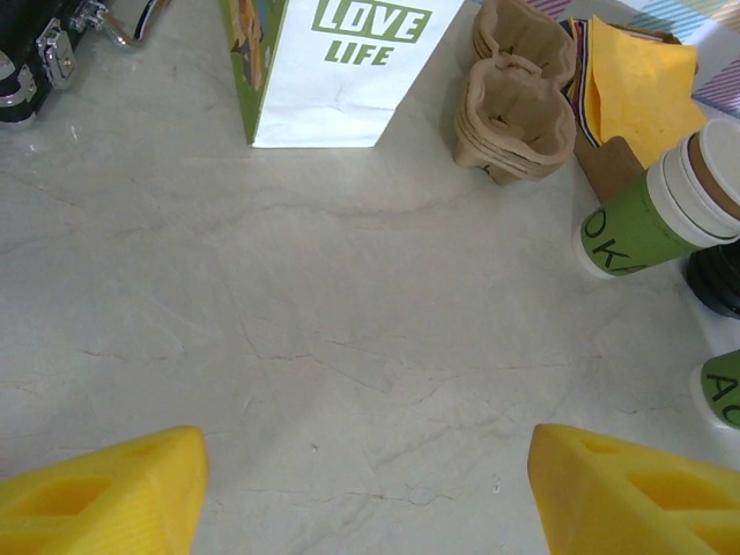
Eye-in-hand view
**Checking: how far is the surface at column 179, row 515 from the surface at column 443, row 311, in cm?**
29.9 centimeters

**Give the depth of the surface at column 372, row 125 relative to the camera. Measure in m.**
0.370 meters

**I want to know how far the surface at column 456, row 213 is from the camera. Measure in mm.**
407 millimeters

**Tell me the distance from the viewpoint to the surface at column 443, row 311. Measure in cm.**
36.3 centimeters

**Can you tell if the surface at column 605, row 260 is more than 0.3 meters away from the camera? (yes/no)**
yes

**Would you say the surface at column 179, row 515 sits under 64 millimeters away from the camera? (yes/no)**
no

